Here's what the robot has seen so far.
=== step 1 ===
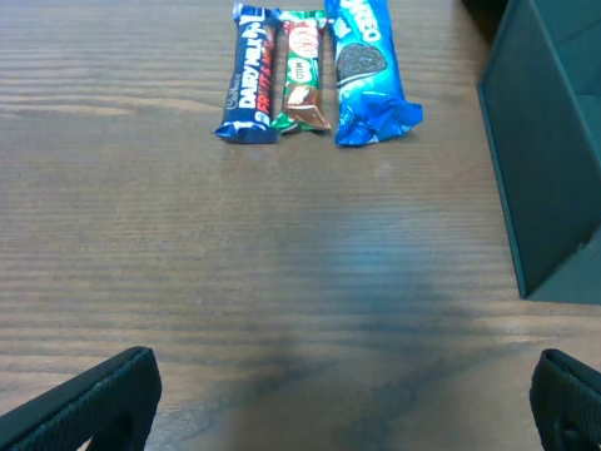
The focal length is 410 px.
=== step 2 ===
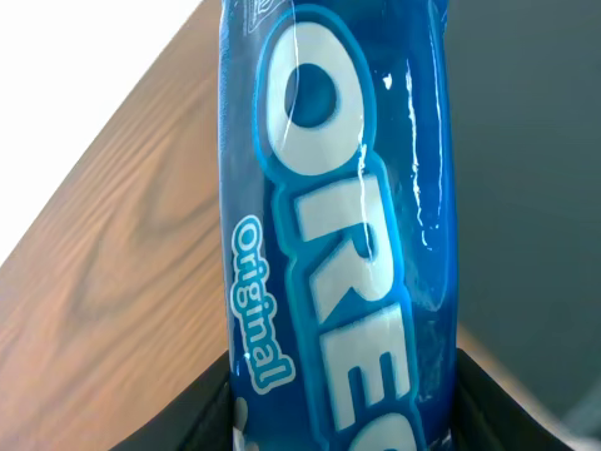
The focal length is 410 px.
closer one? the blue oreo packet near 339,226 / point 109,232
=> the blue oreo packet near 339,226
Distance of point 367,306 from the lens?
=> 6.7 cm
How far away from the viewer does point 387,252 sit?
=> 6.8 cm
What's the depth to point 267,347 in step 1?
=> 20.2 cm
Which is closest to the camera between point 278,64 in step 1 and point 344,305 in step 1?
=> point 344,305 in step 1
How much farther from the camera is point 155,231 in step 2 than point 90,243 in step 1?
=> 6.6 cm
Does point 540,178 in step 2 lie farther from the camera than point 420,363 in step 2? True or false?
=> true
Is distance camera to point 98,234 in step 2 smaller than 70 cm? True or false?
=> true
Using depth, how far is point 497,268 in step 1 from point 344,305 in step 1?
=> 8.9 cm
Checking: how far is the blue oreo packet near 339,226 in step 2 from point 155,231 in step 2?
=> 26.3 cm
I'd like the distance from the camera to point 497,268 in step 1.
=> 21.7 cm
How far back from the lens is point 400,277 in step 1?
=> 21.8 cm
